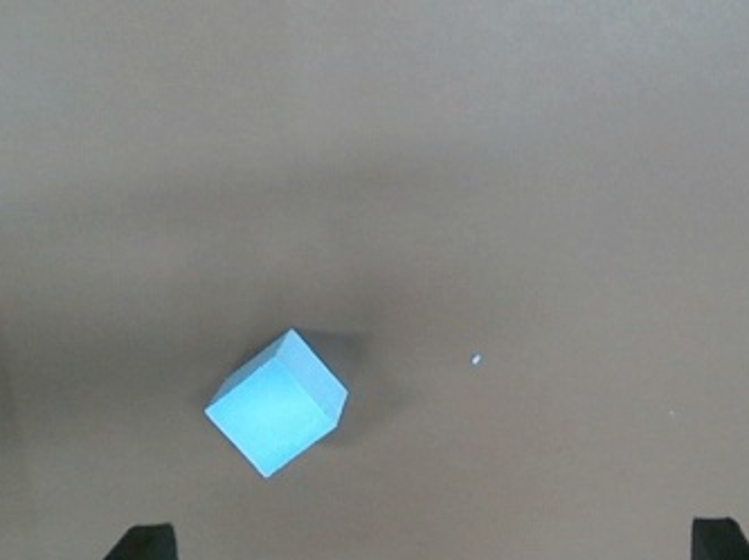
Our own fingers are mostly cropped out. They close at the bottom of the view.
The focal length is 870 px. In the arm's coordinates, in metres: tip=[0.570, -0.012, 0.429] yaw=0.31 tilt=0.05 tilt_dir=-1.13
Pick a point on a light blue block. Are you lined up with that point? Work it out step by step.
Light blue block: at (280, 405)
Spot straight below the gripper: (467, 204)
Offset right in the image ≈ -0.120 m
Offset up in the image ≈ -0.119 m
Image right, in the arm's axes = (cos(yaw), sin(yaw)) = (cos(0.31), sin(0.31)) = (0.952, 0.305)
Image up, in the arm's axes = (-sin(yaw), cos(yaw)) = (-0.305, 0.952)
Move = offset right * image right + offset up * image up = -0.120 * (0.952, 0.305) + (-0.119) * (-0.305, 0.952) = (-0.078, -0.150) m
Target = tip + move = (0.570, -0.012) + (-0.078, -0.150) = (0.492, -0.162) m
Length of the move = sqrt((-0.078)^2 + (-0.150)^2) = 0.169 m
Lined up (within 0.02 m)? 0.169 >= 0.02, so no
